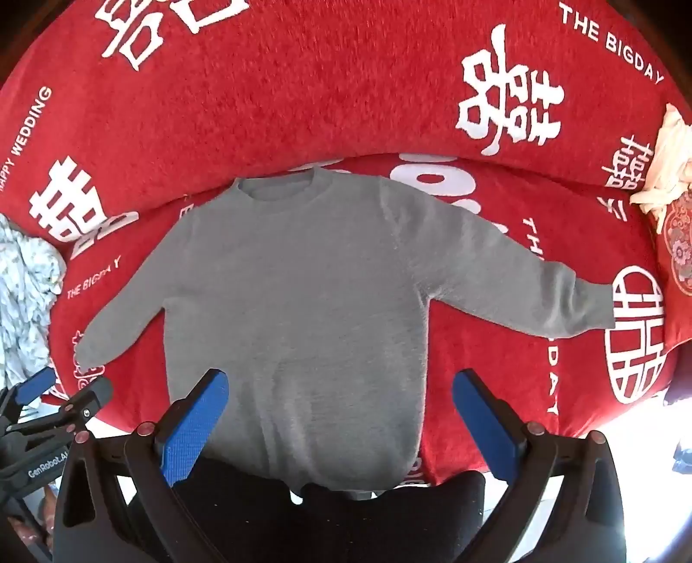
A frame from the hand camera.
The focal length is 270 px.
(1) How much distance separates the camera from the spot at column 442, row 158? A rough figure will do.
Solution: About 35 cm.
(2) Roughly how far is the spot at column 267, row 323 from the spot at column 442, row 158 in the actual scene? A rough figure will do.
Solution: About 35 cm.
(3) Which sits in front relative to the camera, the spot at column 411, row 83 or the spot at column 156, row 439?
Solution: The spot at column 156, row 439.
